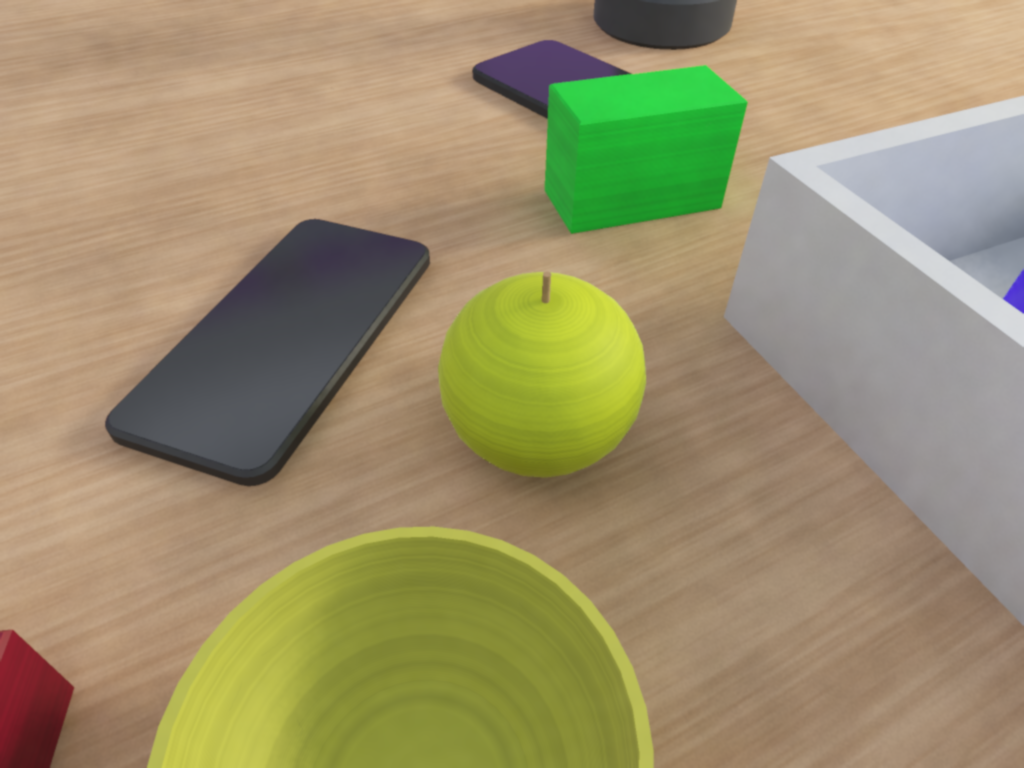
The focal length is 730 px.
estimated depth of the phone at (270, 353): 28.5 centimeters
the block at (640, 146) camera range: 33.2 centimeters
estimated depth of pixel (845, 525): 24.3 centimeters
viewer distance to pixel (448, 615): 20.0 centimeters
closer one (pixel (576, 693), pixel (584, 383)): pixel (576, 693)
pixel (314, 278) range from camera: 31.7 centimeters
